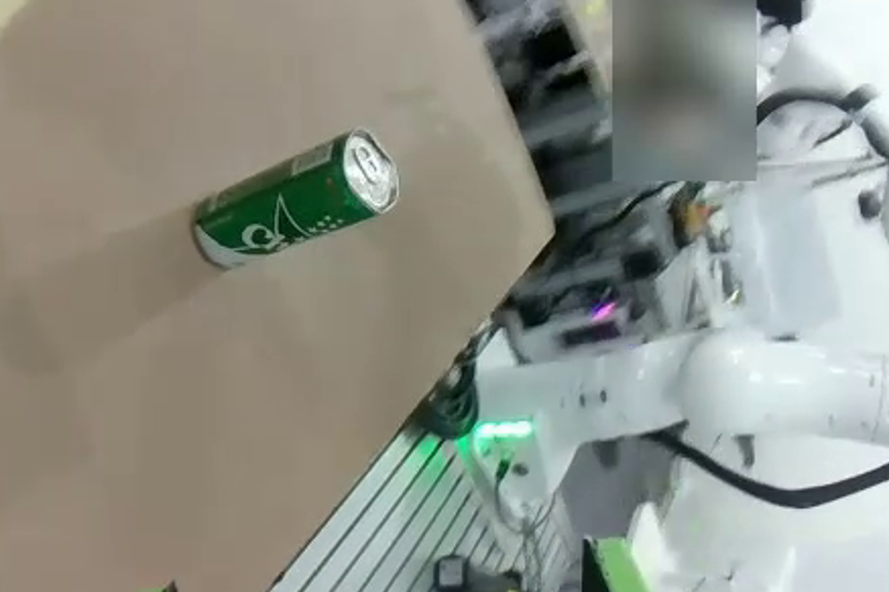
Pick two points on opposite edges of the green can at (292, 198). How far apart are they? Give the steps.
Real size ≈ 4.7 cm
Opposite edges: (278, 166), (310, 236)
Size in the image = √((310 − 278)² + (236 − 166)²) = 77 px
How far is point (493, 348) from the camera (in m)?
1.04
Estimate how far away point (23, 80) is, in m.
0.38
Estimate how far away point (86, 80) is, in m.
0.42
